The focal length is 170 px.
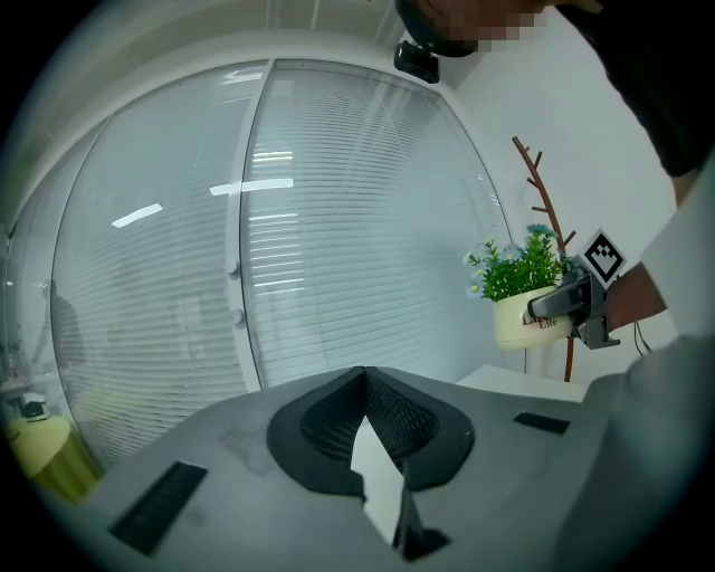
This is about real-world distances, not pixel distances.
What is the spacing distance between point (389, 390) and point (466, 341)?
516 millimetres

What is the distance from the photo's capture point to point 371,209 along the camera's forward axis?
0.41 meters

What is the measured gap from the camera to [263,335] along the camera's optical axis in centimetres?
31.6

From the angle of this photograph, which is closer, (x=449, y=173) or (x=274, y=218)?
(x=274, y=218)

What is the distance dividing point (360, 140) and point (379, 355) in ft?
2.01

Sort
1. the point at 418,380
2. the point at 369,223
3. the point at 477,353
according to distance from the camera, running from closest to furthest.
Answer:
the point at 418,380
the point at 369,223
the point at 477,353

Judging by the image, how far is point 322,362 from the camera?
13.61 inches

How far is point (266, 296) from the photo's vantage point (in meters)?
0.33

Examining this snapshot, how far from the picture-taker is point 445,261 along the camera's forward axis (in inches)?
18.11

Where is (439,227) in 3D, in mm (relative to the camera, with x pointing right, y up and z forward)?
(243, 175, 465)

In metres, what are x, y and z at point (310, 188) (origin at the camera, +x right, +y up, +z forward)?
(-0.118, 0.236, 0.368)

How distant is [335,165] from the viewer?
1.283ft

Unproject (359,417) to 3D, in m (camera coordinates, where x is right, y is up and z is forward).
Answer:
(0.000, -0.086, 0.094)

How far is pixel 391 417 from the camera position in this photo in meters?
0.07

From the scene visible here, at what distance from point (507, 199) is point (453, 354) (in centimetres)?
72.3

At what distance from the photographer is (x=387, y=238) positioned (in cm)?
41.3

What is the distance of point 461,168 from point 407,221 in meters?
0.42

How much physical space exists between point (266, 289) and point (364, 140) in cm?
51.1

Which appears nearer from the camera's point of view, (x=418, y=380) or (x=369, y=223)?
(x=418, y=380)

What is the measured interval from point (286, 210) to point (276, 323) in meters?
0.25

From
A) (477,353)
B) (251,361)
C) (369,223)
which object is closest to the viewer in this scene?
(251,361)

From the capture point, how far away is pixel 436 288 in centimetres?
44.3

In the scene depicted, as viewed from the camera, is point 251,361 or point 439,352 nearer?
point 251,361
